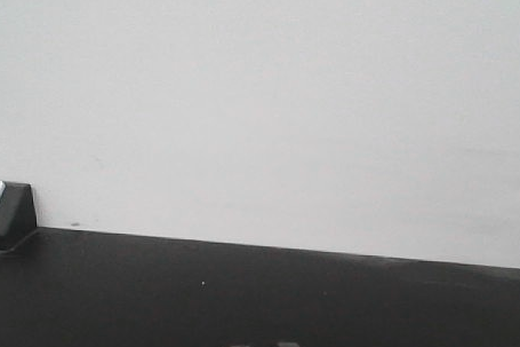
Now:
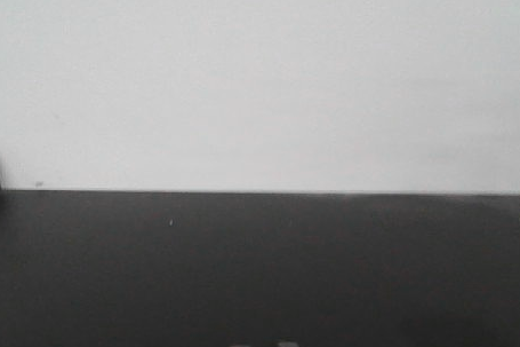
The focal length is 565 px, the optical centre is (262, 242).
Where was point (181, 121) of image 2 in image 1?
[221, 174]
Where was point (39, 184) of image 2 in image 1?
[75, 225]
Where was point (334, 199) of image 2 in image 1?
[371, 265]
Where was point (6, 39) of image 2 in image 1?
[53, 83]
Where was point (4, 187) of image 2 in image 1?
[40, 225]
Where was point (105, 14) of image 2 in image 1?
[154, 66]
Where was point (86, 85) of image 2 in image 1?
[129, 132]
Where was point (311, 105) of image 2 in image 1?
[355, 168]
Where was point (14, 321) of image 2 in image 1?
out of view
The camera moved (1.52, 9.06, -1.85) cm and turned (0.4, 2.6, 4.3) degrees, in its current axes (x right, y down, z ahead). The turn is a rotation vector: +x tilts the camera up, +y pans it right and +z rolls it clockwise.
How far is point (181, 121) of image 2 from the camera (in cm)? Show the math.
Same point in image 1: (221, 174)
Lens distortion: small
Corrected for the turn = (221, 174) rotated by (-0.4, -2.6, -4.3) degrees = (190, 182)
Disparity in y = 182 - 121 = 61 px
Pixels from centre = 182 - 242 = -60 px
Depth = (focal length * move down - pixels from centre * move ahead) / disparity = (565 * 9.06 - (-60) * (-1.85)) / 61 = (5118.9 - 111) / 61 = 5007.9 / 61 = 82.1 cm
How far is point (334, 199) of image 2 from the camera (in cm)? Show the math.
Same point in image 1: (371, 265)
Lens distortion: small
Corrected for the turn = (371, 265) rotated by (-0.4, -2.6, -4.3) degrees = (346, 262)
Disparity in y = 262 - 199 = 63 px
Pixels from centre = 262 - 242 = 20 px
Depth = (focal length * move down - pixels from centre * move ahead) / disparity = (565 * 9.06 - 20 * (-1.85)) / 63 = (5118.9 - (-37)) / 63 = 5155.9 / 63 = 81.8 cm
